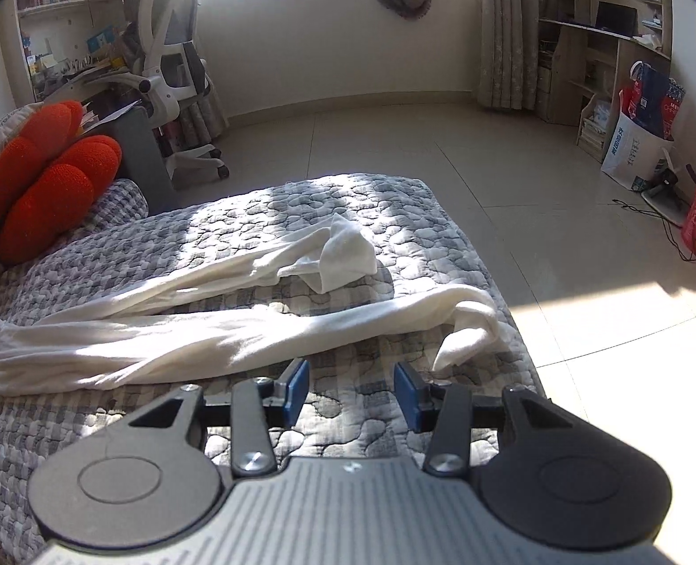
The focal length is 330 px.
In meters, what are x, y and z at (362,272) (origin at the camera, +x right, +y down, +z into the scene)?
(0.012, -0.008, 0.260)

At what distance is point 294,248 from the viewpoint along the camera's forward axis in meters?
0.274

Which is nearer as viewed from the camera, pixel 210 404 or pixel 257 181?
pixel 210 404

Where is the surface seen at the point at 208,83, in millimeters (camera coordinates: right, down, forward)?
(-676, -968, 1288)

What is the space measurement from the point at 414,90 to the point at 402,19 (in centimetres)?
51.4

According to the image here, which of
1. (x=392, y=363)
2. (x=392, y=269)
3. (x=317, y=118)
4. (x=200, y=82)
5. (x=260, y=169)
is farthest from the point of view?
(x=317, y=118)

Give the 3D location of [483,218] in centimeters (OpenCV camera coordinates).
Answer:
(43.6, -20.6, 98.9)

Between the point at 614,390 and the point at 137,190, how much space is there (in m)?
1.217

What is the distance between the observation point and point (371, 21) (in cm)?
158.2

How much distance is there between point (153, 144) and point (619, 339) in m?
1.367

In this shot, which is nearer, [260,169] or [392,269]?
[392,269]

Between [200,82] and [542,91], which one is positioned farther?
[542,91]

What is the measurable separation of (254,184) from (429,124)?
101.7 centimetres

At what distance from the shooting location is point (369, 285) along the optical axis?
0.869ft

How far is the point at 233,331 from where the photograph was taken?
0.765 feet

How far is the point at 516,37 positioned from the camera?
1373 mm

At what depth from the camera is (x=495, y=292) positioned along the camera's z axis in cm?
25.0

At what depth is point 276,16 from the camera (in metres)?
1.524

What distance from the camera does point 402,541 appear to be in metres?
0.038

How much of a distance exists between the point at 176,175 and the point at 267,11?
1.200m

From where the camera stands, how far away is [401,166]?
1.309 m

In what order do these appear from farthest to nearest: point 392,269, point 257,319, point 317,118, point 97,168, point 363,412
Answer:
point 317,118
point 97,168
point 392,269
point 257,319
point 363,412

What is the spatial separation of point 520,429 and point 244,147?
192.6cm
